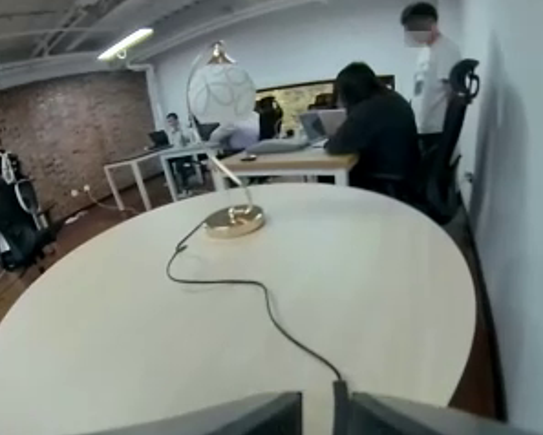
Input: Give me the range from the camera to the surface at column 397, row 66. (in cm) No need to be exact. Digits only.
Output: 305
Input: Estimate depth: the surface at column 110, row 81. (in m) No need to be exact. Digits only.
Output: 4.75
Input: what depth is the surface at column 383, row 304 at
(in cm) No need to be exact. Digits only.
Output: 33
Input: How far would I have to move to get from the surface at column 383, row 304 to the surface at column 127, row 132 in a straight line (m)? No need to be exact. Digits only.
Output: 5.89
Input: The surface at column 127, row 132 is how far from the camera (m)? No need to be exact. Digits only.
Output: 5.14
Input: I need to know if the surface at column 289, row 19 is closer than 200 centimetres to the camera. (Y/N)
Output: N
